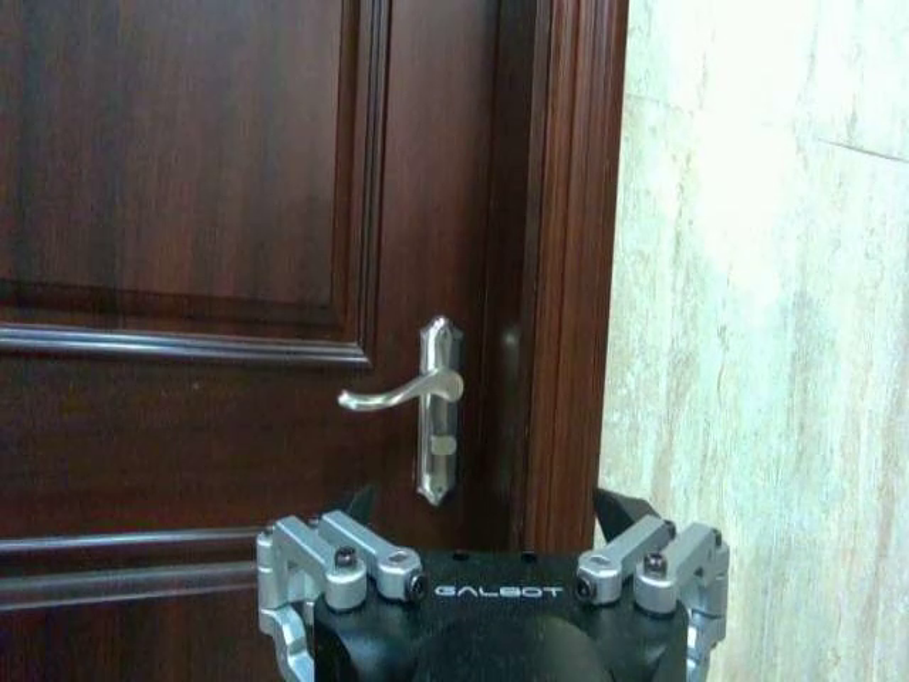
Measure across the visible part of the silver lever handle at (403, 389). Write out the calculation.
True size ~ 11.9 cm
Endpoints: (338, 397), (462, 383)
Apparent size = sqrt((462 - 338)**2 + (397 - 383)**2) = 125 px
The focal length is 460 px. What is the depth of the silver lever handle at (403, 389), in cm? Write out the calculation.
Depth = focal length * true size / apparent size = 460 * 11.9 / 125 = 43.8 cm
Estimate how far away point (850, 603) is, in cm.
56.5
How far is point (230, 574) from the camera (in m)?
0.46
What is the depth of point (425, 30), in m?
0.48
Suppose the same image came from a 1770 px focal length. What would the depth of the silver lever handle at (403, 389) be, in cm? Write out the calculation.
Depth = focal length * true size / apparent size = 1770 * 11.9 / 125 = 168.5 cm
